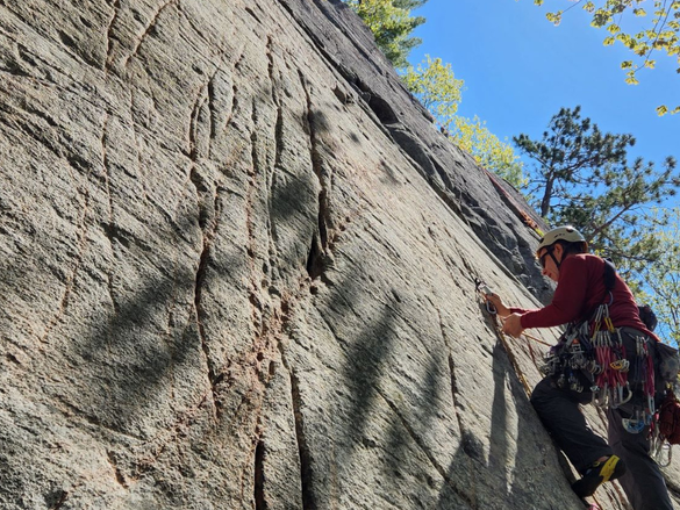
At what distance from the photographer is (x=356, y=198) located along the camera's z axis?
177 inches

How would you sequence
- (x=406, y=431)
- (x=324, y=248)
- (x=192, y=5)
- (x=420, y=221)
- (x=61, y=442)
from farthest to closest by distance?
(x=420, y=221) → (x=192, y=5) → (x=324, y=248) → (x=406, y=431) → (x=61, y=442)

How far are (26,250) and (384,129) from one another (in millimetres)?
5224

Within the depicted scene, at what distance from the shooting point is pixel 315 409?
112 inches

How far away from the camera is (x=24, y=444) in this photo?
75.6 inches

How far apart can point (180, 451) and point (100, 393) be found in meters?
0.37

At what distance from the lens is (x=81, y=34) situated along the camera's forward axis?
3396 mm

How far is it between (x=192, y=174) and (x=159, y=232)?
55cm

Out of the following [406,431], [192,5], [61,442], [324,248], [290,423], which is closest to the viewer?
[61,442]

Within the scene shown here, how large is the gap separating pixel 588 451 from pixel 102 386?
345 centimetres

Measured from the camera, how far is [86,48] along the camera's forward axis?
3.36m

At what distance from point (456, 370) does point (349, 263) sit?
103 centimetres

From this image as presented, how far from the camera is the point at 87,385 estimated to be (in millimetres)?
2182

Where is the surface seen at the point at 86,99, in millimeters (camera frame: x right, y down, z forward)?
(-1312, -808, 3114)

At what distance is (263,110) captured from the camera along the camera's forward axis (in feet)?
14.0

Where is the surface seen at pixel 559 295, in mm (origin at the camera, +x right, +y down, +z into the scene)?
(1710, 316, 4585)

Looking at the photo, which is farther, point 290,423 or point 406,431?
point 406,431

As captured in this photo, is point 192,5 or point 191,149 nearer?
point 191,149

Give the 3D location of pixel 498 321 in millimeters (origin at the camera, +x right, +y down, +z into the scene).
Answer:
(1420, 594, 5301)

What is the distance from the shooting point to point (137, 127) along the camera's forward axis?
328 cm

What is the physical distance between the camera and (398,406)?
3.29 m

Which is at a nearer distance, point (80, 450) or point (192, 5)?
point (80, 450)

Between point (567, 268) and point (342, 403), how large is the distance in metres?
2.54
